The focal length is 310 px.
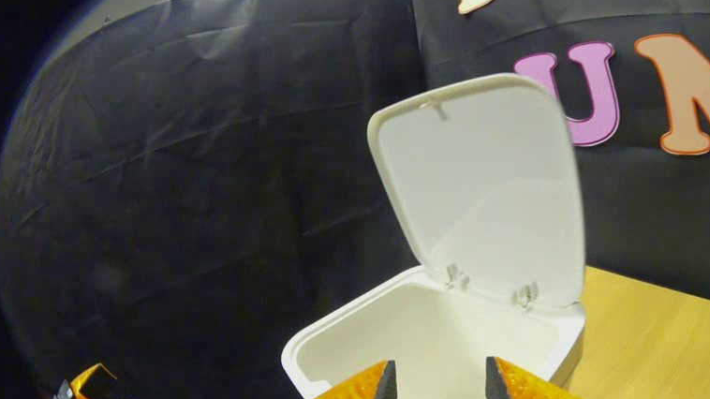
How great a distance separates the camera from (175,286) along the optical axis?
870mm

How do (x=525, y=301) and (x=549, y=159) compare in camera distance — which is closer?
(x=549, y=159)

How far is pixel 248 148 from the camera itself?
3.342ft

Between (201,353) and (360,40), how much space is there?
57.86 inches

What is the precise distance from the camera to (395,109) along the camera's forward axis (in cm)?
26.4

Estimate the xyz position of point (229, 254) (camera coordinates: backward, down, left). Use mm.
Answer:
(-979, 184, 434)

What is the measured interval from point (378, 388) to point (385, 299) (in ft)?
0.680

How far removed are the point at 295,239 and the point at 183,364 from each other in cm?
68.7

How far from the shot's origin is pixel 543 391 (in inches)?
3.09

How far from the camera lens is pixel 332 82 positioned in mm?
1132

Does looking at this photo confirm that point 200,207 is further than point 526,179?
Yes

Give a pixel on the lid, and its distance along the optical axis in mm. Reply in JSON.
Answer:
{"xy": [481, 187], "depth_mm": 218}

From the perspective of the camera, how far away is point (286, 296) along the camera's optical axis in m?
1.063

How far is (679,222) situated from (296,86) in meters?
1.241

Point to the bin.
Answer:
(439, 342)

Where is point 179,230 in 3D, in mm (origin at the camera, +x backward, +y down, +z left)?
(-901, 78, 593)

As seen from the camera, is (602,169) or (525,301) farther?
(602,169)

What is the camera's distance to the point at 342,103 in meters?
1.153

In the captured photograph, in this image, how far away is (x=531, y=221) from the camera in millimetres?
186
